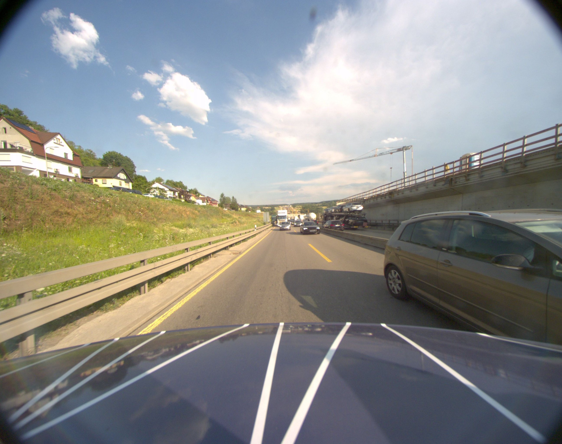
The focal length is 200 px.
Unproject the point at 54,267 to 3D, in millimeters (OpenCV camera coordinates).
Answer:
(-7394, 1391, 6399)

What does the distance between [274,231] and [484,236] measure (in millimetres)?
28576

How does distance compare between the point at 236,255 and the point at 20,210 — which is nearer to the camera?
the point at 236,255

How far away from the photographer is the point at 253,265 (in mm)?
7551

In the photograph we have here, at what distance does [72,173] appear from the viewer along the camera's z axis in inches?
1721

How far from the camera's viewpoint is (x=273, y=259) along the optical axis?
28.7 feet

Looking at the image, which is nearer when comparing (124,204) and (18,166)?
(124,204)

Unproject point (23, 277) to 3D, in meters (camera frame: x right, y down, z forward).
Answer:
(-7.24, 1.50, 5.53)

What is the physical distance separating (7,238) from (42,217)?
259 centimetres

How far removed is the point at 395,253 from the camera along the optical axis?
3.73 metres

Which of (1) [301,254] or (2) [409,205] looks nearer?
(1) [301,254]

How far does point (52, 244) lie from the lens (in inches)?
375

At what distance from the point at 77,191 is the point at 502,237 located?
2753 cm

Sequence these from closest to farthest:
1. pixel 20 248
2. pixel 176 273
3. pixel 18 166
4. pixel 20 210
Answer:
1. pixel 176 273
2. pixel 20 248
3. pixel 20 210
4. pixel 18 166

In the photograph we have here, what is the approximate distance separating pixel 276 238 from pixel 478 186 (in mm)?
17348

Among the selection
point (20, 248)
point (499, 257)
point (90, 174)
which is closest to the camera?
point (499, 257)

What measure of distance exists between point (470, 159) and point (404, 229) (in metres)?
22.9

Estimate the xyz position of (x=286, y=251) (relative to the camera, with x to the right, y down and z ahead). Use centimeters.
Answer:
(26, 152, 1113)

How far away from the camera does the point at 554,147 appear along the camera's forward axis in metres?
11.0

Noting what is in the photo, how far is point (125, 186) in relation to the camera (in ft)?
202

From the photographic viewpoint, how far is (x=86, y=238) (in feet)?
38.6

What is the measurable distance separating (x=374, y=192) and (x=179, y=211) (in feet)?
123

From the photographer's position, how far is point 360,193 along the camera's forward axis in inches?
1544
